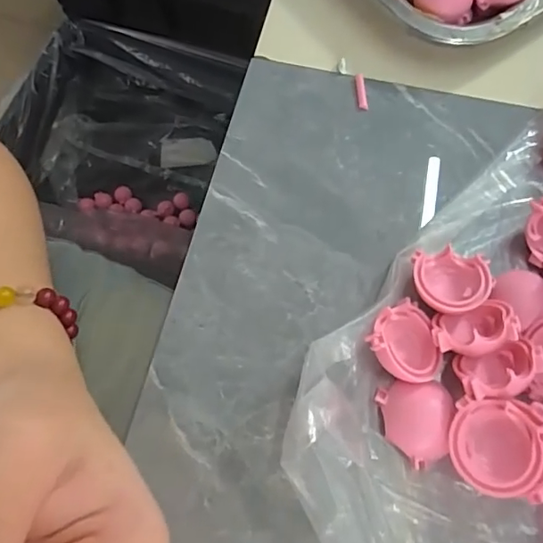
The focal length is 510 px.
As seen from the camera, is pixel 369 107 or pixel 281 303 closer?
pixel 281 303

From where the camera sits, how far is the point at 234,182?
0.232m

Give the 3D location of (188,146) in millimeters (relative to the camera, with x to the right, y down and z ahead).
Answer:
(-150, -230, 922)

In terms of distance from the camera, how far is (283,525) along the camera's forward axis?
0.630 ft

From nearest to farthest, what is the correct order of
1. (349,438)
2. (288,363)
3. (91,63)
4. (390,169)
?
1. (349,438)
2. (288,363)
3. (390,169)
4. (91,63)

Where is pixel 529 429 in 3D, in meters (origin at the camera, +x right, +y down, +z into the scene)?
(0.087, 0.052, 0.174)

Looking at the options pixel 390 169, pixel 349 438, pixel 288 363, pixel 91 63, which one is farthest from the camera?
pixel 91 63

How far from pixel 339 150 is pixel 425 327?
91mm

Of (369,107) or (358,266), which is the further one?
(369,107)

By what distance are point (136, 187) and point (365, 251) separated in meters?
0.762

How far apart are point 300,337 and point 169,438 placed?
60 millimetres

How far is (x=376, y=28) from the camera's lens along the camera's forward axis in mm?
238

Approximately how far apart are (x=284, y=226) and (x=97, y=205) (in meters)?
0.753

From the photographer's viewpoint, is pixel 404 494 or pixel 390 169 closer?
pixel 404 494

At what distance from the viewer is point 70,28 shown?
888mm

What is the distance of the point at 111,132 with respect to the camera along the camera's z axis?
0.933m

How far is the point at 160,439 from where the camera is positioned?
0.203m

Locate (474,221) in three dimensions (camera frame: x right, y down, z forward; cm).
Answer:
(9.0, -2.2, 21.8)

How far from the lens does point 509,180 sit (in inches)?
8.80

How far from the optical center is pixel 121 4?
830 mm

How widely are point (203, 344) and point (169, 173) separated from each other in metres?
0.752

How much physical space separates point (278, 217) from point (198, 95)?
76.4 centimetres

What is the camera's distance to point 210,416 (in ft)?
0.669
